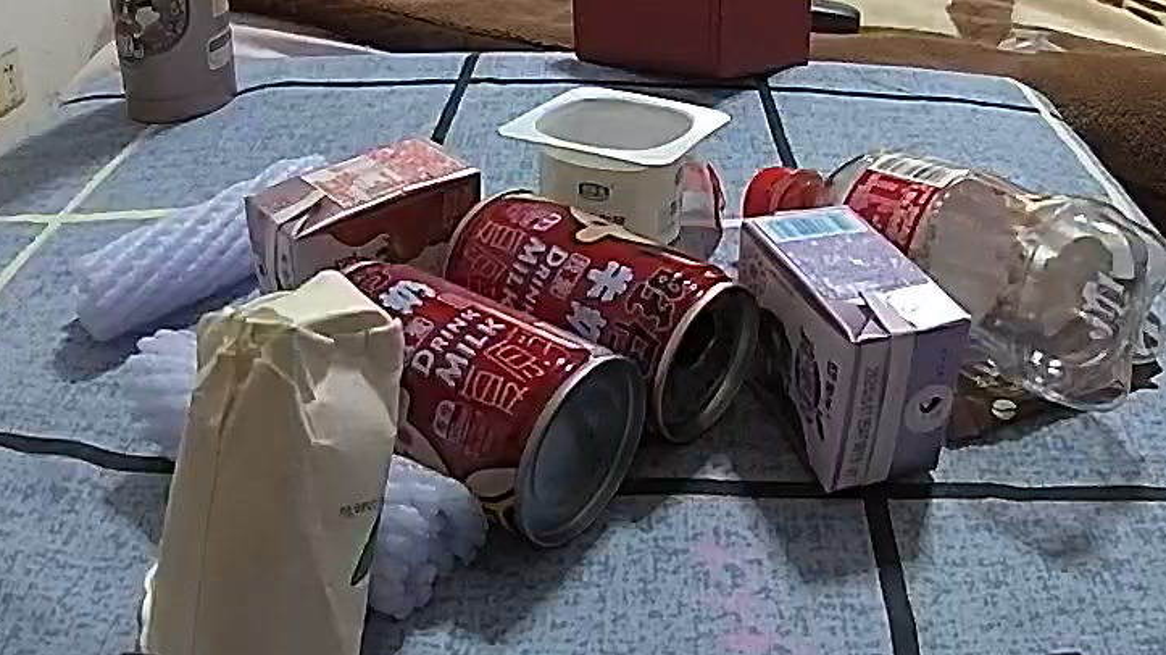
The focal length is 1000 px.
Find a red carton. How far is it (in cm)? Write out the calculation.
Position in the image: (358, 216)
Opposite edges: (250, 236), (480, 183)
Size in pixels = √((480 − 250)² + (236 − 183)²) = 236 px
Real size ≈ 7.5 cm
Depth = focal length × real size ÷ size in pixels = 1000 × 7.5 ÷ 236 = 31.8 cm
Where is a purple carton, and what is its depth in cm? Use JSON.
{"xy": [852, 347], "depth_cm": 23.4}
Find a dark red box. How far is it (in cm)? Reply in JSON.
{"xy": [689, 7], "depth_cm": 47.6}
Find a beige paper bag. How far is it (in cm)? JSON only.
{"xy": [281, 491], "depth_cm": 19.1}
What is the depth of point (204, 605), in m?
0.19
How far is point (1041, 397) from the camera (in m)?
0.29
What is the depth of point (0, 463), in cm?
26.5
